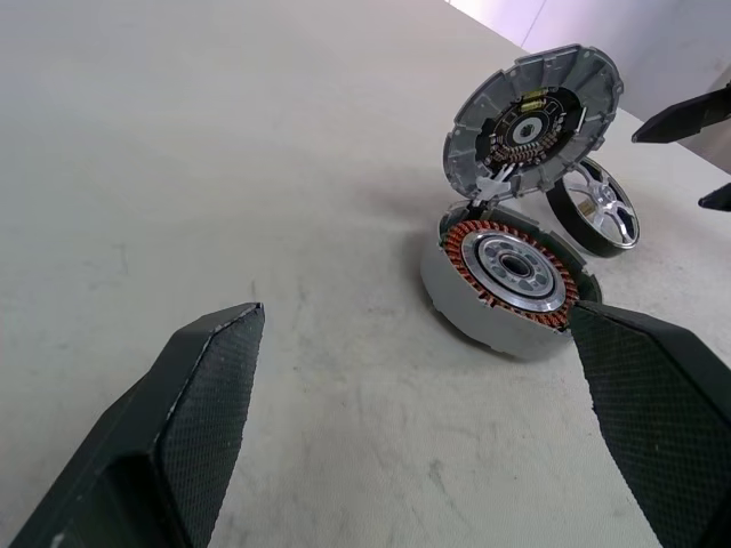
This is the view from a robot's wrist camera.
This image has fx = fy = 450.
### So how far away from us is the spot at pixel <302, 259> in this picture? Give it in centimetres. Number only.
22.1

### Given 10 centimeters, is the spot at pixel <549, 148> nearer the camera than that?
no

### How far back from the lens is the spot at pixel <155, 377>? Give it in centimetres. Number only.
6.6

